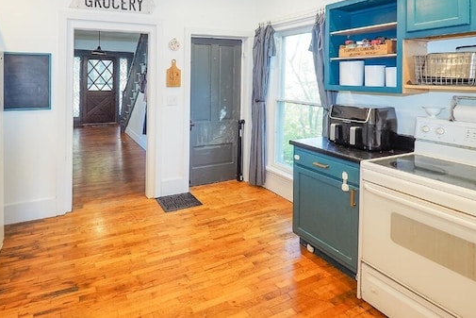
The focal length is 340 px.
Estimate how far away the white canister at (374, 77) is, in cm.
270.9
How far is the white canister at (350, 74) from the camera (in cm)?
286.3
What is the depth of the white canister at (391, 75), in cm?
261.7
